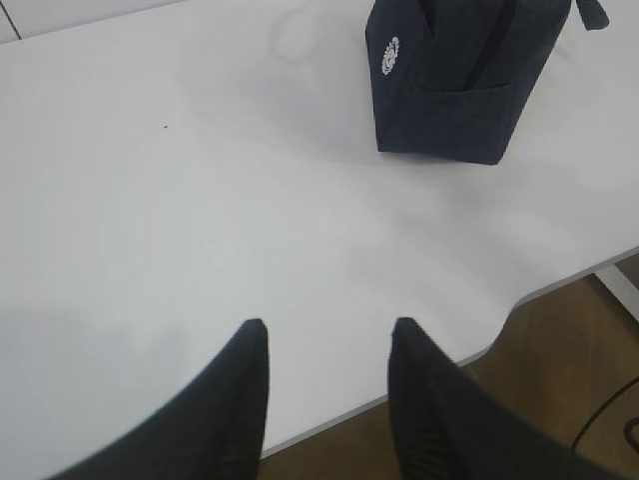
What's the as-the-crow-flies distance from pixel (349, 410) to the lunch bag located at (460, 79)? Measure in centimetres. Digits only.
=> 27.2
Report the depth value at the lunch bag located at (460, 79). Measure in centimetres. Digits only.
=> 40.5
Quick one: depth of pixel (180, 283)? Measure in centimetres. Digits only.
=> 40.4
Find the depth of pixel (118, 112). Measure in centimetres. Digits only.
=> 54.1
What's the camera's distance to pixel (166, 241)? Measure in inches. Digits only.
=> 17.0
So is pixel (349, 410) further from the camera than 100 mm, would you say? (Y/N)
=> Y
